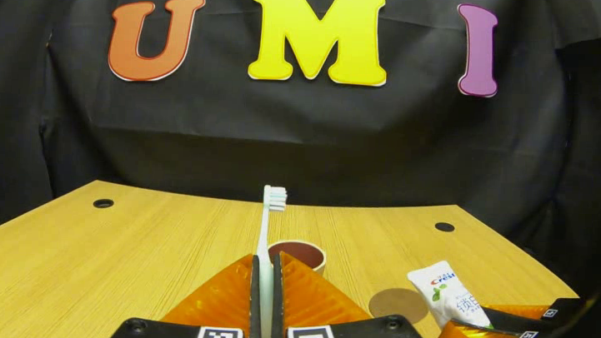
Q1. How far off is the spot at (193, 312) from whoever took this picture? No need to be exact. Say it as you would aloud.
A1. Eight centimetres

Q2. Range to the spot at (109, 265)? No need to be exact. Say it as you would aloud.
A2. Thirty-one centimetres

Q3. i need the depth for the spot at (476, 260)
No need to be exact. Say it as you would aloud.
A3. Forty centimetres

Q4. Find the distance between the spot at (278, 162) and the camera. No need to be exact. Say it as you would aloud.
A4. Sixty-four centimetres

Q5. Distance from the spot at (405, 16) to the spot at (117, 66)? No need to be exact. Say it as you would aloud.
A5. Eighty centimetres

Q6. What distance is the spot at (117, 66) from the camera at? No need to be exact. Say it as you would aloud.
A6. Fifty-five centimetres

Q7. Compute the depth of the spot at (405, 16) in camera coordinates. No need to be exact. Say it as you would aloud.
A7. Fifty-six centimetres

